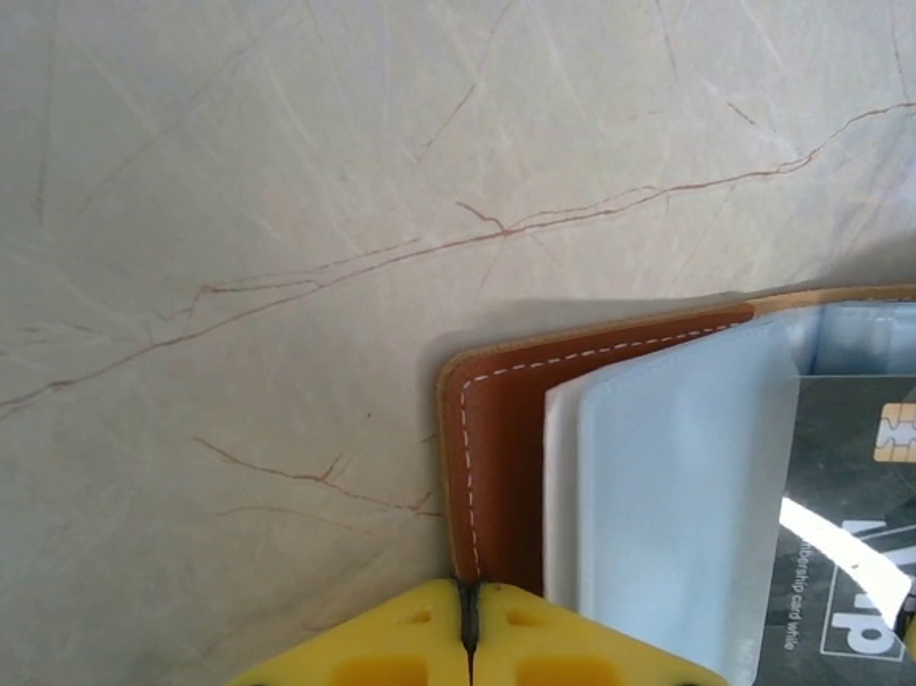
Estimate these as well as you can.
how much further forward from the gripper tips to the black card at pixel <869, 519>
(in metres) 0.018
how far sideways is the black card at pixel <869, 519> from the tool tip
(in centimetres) 6.9 right
